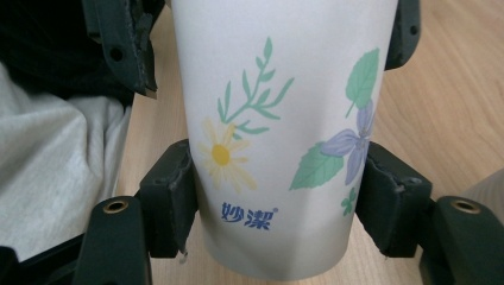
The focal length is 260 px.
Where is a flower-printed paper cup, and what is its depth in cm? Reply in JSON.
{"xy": [282, 58], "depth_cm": 5.5}
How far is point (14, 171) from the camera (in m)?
0.177
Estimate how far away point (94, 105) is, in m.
0.272
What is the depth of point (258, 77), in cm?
5.8
